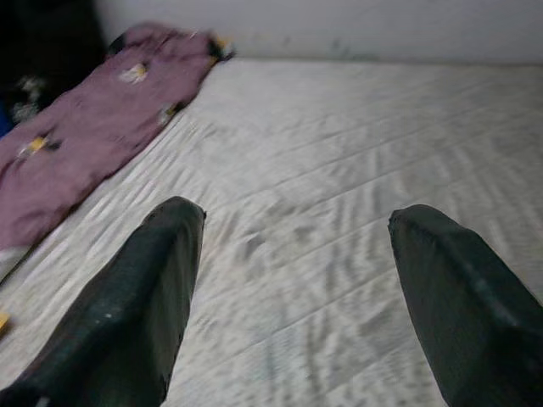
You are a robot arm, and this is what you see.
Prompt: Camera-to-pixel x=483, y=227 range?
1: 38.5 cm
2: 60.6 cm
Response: 2: 60.6 cm

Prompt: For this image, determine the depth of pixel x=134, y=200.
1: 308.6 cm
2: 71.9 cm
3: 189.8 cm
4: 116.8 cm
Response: 2: 71.9 cm

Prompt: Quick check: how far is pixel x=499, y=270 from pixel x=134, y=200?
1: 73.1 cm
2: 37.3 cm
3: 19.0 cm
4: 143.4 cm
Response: 1: 73.1 cm

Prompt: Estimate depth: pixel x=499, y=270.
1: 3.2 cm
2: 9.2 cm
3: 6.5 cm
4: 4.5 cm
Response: 3: 6.5 cm

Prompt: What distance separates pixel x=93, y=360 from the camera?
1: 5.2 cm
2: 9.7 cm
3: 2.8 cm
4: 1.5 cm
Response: 1: 5.2 cm

